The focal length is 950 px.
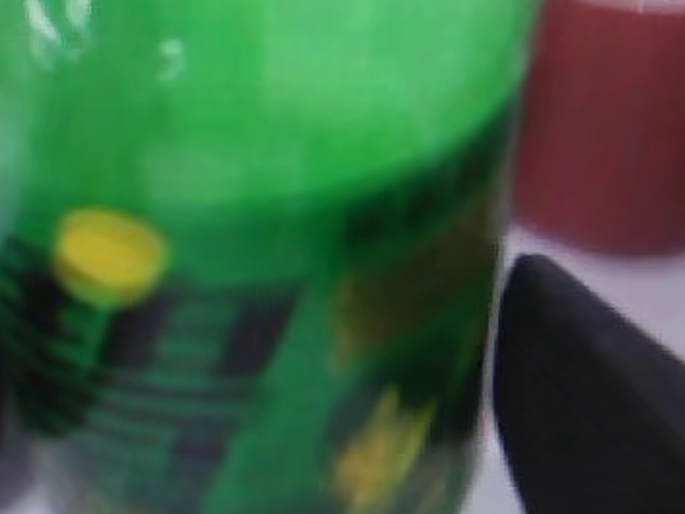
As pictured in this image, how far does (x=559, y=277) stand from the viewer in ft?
0.380

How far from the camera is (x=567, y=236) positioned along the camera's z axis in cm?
22.1

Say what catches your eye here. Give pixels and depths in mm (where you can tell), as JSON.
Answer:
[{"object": "red mug", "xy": [666, 57], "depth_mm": 193}, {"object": "bottle", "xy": [228, 195]}]

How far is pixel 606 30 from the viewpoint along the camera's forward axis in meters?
0.193

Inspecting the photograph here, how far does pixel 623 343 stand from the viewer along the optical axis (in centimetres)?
10.0

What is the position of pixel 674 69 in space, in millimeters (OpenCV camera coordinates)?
(66, -38, 194)

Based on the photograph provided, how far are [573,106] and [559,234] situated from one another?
3.2cm

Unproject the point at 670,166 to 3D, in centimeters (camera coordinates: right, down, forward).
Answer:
(6.8, -1.9, 20.4)

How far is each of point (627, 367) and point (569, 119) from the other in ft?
0.384

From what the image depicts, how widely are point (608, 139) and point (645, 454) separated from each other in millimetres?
126

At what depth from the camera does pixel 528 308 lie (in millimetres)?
112

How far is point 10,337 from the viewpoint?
0.095 m

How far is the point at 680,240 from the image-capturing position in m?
0.216

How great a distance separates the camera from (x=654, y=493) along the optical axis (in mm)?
86
